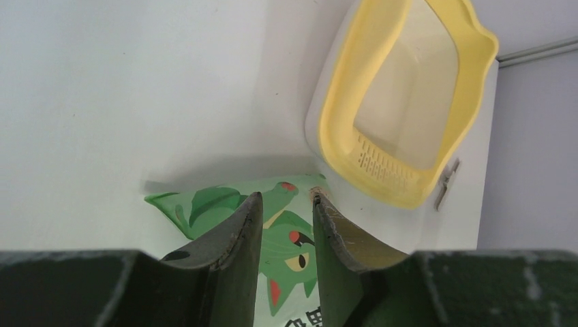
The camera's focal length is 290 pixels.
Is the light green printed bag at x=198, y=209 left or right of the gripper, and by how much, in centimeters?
10.7cm to the left

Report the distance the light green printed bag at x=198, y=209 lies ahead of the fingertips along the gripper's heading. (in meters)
0.097m

